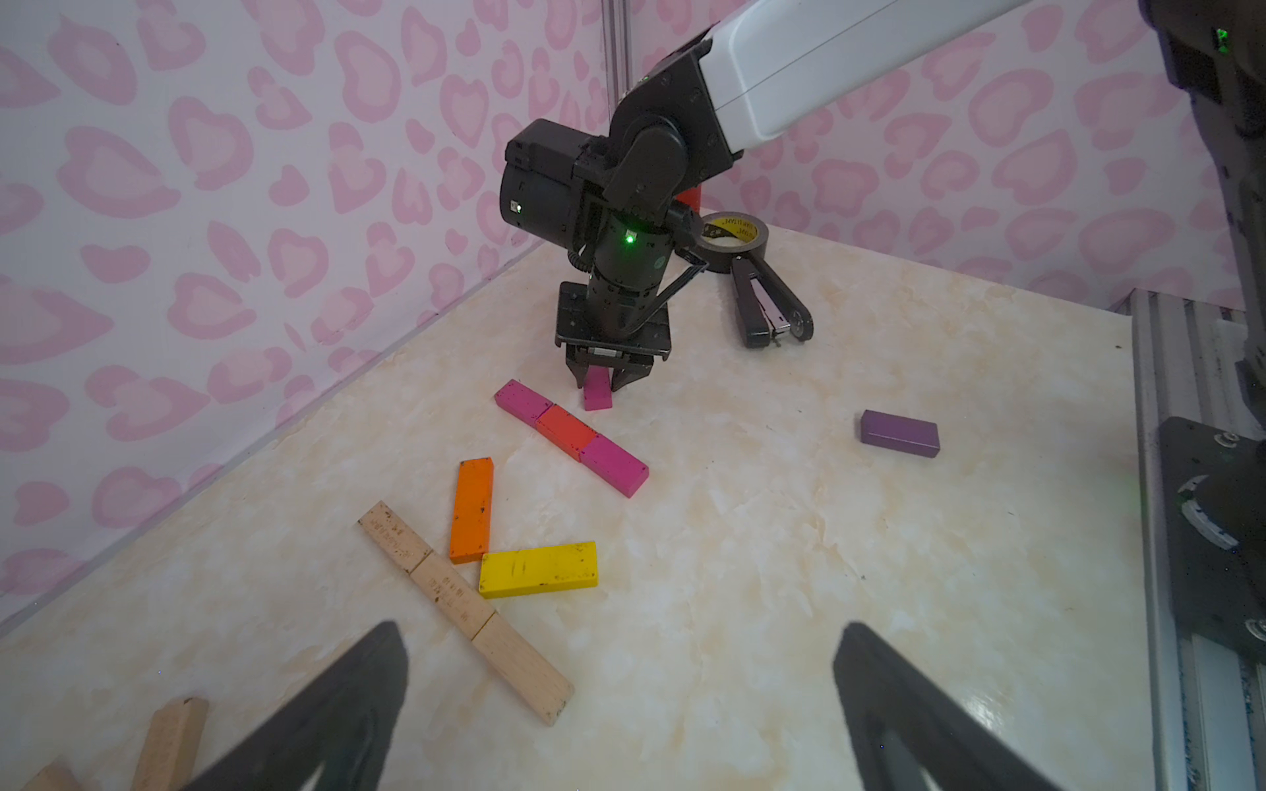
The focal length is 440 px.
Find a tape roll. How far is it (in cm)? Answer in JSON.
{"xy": [736, 234], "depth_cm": 63.5}
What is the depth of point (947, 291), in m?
0.542
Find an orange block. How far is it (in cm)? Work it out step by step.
Pixel: (472, 503)
Edge pixels: (468, 562), (474, 459)
Size in pixels = √((474 - 468)² + (562 - 459)²) = 103 px
Physical size ≈ 8.8 cm
Distance from the camera = focal length × physical size / size in pixels = 440 × 8.8 / 103 = 37.6 cm
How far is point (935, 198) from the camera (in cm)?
58.3
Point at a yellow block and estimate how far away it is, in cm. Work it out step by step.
Pixel: (547, 569)
Edge pixels: (480, 577), (596, 563)
Size in pixels = √((596 - 480)² + (577 - 563)²) = 117 px
Physical size ≈ 9.0 cm
Distance from the camera = focal length × physical size / size in pixels = 440 × 9.0 / 117 = 33.8 cm
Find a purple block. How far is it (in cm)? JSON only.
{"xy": [894, 432], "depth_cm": 39.6}
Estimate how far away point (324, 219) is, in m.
0.470
